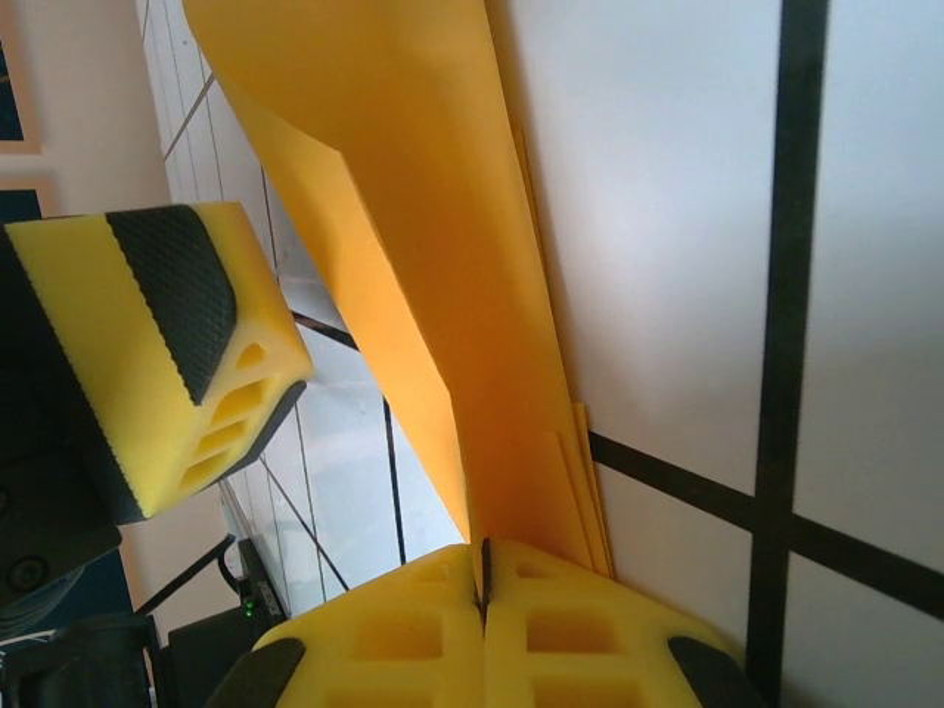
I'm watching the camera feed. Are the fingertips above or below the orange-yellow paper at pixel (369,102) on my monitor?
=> Below.
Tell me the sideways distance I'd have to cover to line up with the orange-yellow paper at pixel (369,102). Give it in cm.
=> Left: 1.6 cm.
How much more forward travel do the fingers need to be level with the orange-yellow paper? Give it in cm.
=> 1.8 cm.
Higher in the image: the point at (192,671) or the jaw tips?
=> The jaw tips.
